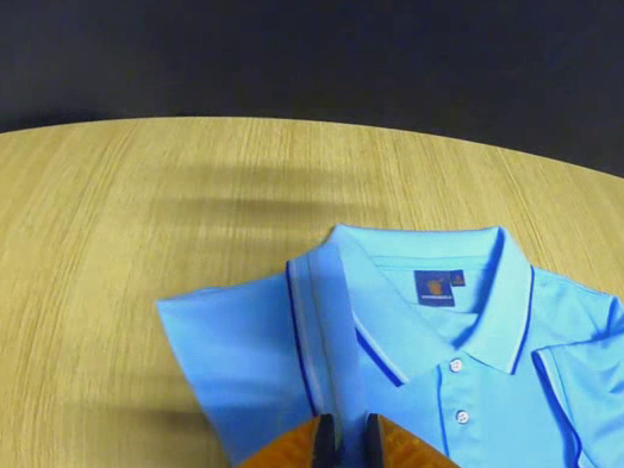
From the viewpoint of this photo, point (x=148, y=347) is 215mm away.
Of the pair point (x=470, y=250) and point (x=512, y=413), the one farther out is point (x=470, y=250).
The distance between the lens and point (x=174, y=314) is 224mm.
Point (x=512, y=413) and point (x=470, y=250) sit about 144mm from each other.
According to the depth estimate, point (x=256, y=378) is 205mm from the camera.
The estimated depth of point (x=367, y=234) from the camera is 276mm.
